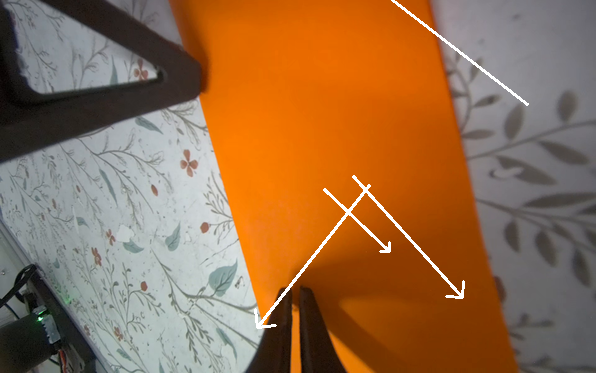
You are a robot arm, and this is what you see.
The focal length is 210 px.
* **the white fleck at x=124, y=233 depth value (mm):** 170
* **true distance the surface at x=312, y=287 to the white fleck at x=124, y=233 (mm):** 167
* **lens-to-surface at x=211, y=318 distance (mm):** 134
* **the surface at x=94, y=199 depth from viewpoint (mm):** 187
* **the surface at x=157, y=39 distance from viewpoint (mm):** 79
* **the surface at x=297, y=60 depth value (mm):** 76
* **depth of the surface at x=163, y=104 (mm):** 88
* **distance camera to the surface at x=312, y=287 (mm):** 93
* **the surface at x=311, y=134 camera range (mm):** 79
